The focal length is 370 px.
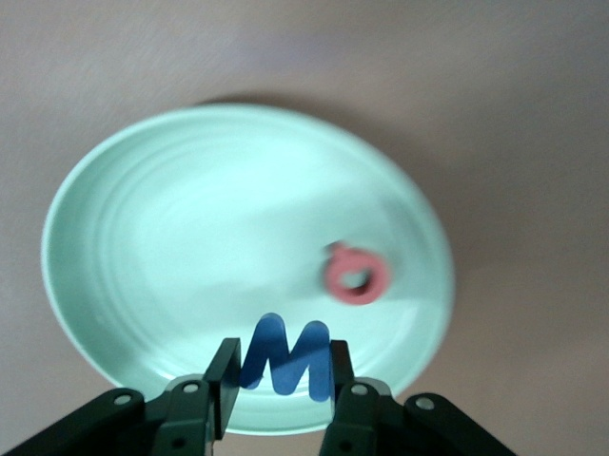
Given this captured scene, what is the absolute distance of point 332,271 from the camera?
7.46 inches

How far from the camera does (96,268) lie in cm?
19.7

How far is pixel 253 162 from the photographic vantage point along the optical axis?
0.172 metres

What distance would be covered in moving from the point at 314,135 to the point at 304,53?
3.6cm

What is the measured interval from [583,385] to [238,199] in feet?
0.818

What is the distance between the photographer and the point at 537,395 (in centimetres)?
24.4

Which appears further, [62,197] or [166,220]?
[166,220]

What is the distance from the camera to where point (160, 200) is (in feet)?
0.600

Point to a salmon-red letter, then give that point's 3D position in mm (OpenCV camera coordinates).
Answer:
(357,275), at (26, 23, 196)

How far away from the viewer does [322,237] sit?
189mm

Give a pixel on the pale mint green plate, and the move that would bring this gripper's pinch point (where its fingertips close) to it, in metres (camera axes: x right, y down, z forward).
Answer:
(143, 238), offset (-0.076, -0.059, 0.030)

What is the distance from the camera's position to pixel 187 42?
0.501ft

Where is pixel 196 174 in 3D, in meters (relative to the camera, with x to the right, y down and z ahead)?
(-0.053, -0.028, 0.175)

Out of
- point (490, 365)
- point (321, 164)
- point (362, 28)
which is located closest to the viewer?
point (362, 28)

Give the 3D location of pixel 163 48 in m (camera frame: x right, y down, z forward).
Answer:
(-0.061, -0.077, 0.154)

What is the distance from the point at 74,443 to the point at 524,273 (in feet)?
0.685

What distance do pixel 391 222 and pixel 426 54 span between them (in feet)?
0.245

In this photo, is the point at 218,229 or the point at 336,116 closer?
the point at 336,116

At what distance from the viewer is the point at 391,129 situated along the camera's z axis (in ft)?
0.545
